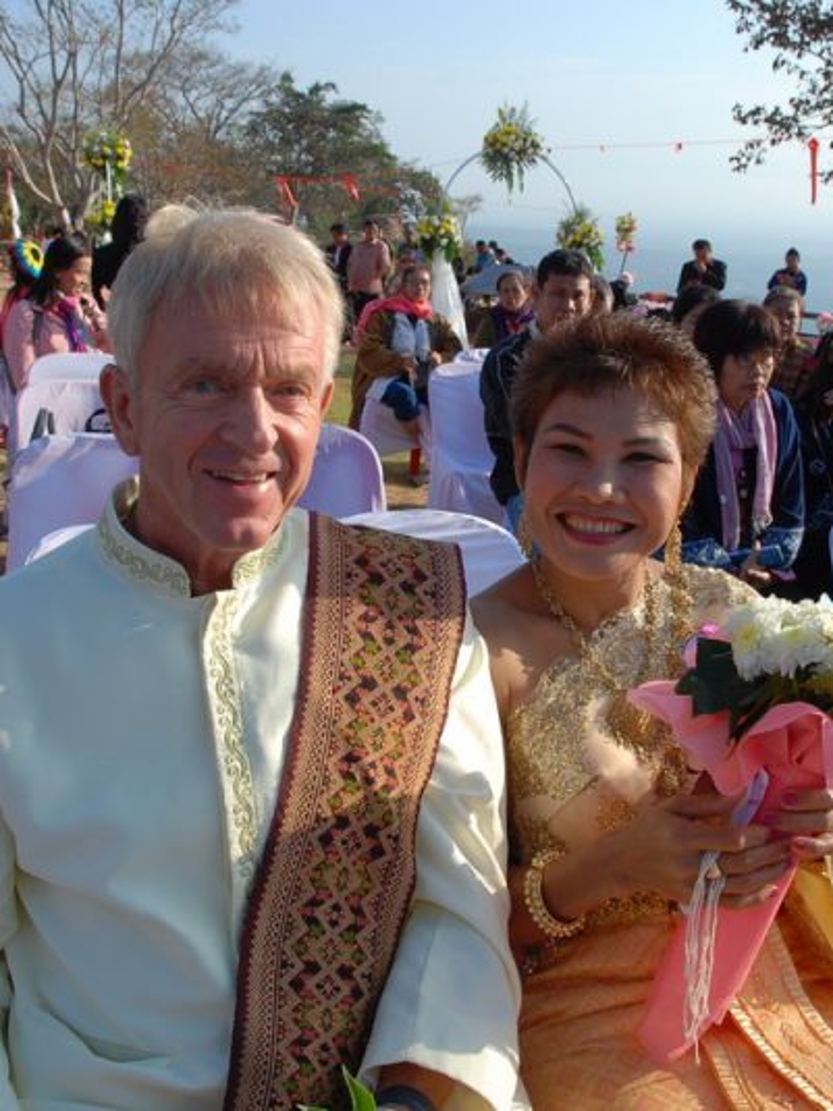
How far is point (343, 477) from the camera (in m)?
4.262
